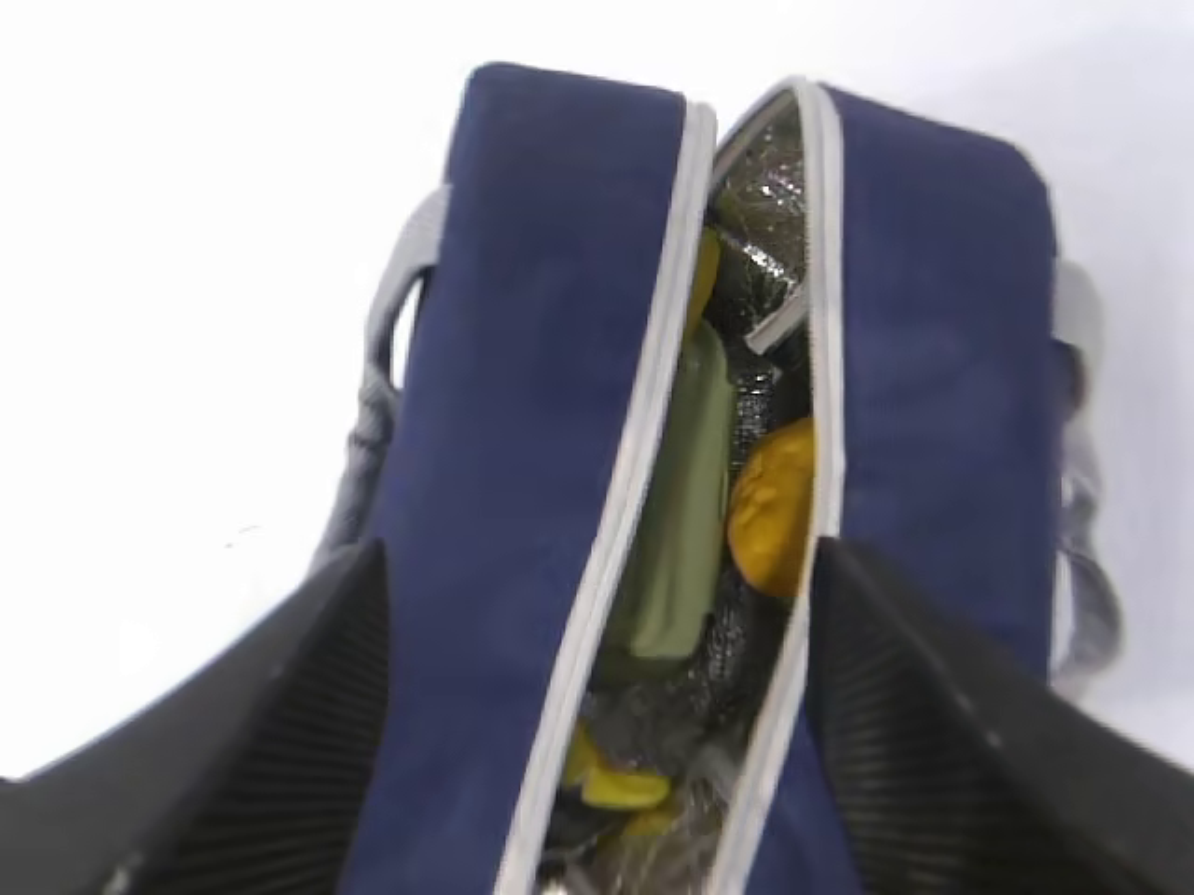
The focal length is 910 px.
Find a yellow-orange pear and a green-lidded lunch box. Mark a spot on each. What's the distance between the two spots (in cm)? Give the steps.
Yellow-orange pear: pixel (775, 509), depth ≈ 32.7 cm
Green-lidded lunch box: pixel (681, 506), depth ≈ 32.9 cm
Offset across the image ≈ 3.3 cm
Depth offset = 32.9 - 32.7 = 0.2 cm
Straight-line distance = √(offset across the image² + depth offset²) = √(3.3² + 0.2²) = 3.3 cm
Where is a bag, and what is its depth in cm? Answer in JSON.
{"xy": [532, 373], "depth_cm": 20.2}
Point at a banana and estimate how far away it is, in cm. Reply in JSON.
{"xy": [625, 785], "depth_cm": 28.4}
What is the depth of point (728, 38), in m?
0.422
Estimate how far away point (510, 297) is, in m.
0.205
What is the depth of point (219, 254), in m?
0.454
